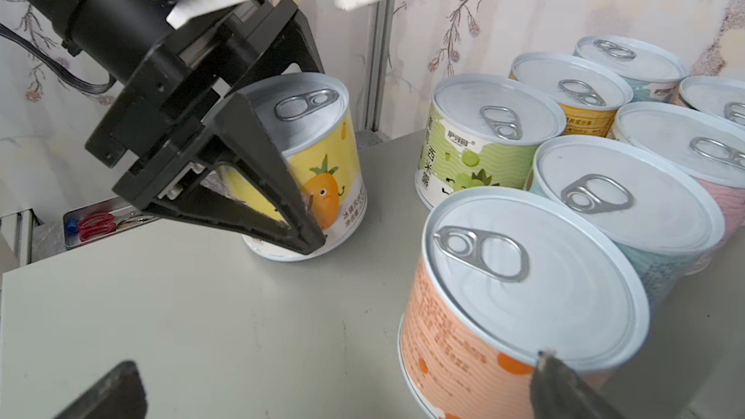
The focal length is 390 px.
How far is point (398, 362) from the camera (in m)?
0.175
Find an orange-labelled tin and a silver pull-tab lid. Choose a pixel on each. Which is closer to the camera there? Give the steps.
Orange-labelled tin: at (505, 308), depth ≈ 13.0 cm
Silver pull-tab lid: at (291, 122), depth ≈ 18.9 cm
Comparison: 13.0 < 18.9
Answer: orange-labelled tin
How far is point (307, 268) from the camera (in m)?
0.211
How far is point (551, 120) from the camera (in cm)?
22.3
